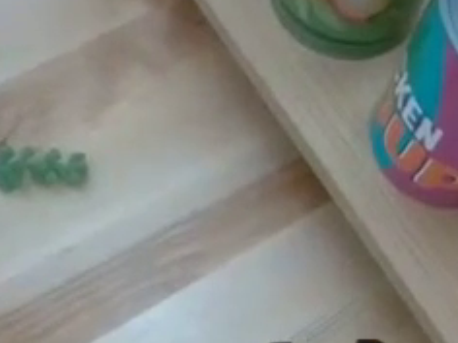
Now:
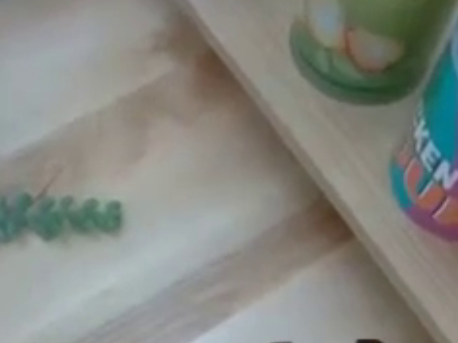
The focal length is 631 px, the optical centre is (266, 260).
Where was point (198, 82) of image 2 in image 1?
[173, 28]
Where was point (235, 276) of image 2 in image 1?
[205, 236]
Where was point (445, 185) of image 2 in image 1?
[427, 145]
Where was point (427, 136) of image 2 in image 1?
[410, 92]
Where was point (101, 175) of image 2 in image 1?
[66, 125]
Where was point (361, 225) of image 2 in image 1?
[338, 186]
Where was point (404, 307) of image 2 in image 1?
[381, 273]
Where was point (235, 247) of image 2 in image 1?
[206, 205]
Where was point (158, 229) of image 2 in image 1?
[124, 184]
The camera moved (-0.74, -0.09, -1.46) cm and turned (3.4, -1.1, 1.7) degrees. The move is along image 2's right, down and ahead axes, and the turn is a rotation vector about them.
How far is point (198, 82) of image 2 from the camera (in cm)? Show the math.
In image 1: (173, 28)
Lens distortion: small
Corrected for the turn = (173, 28) rotated by (-3.4, 1.1, -1.7) degrees = (181, 73)
Shift in x = 181 - 198 = -17 px
Pixels from centre = 181 - 266 = -85 px
Depth = (focal length · move right - pixels from centre · move ahead) / shift = (631 · (-0.74) - (-85) · (-1.46)) / (-17) = (-466.94 - 124.1) / (-17) = -591.04 / (-17) = 34.8 cm
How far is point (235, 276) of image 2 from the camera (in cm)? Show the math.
In image 1: (205, 236)
Lens distortion: small
Corrected for the turn = (205, 236) rotated by (-3.4, 1.1, -1.7) degrees = (217, 275)
Shift in x = 217 - 235 = -18 px
Pixels from centre = 217 - 266 = -49 px
Depth = (focal length · move right - pixels from centre · move ahead) / shift = (631 · (-0.74) - (-49) · (-1.46)) / (-18) = (-466.94 - 71.54) / (-18) = -538.48 / (-18) = 29.9 cm
